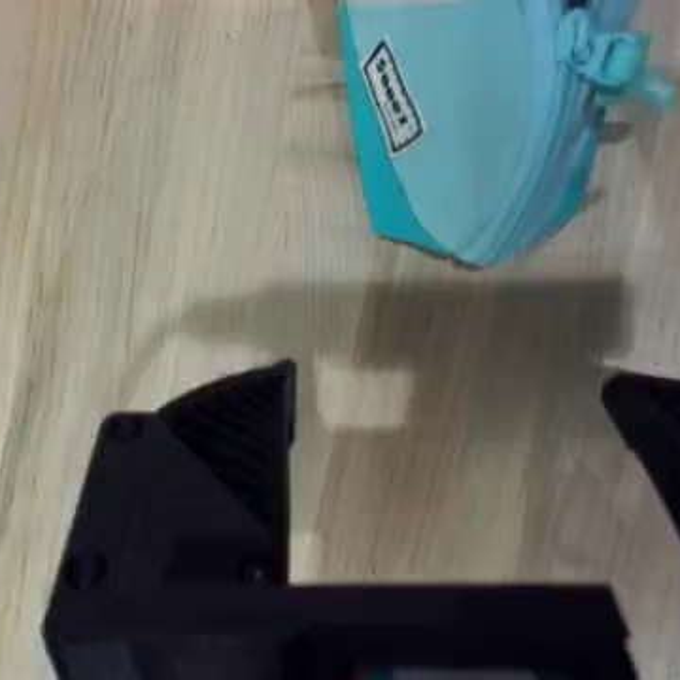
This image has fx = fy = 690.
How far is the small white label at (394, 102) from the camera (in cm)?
23.0
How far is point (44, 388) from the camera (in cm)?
29.0
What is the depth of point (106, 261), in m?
0.285
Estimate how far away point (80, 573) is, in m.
0.123
